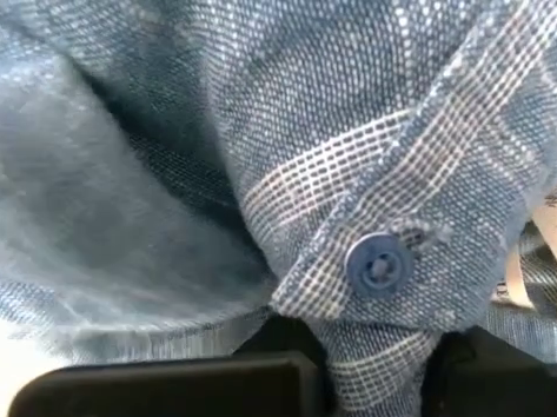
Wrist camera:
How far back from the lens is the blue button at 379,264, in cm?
Around 6.4 cm.
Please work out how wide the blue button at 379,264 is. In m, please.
Around 0.012 m.
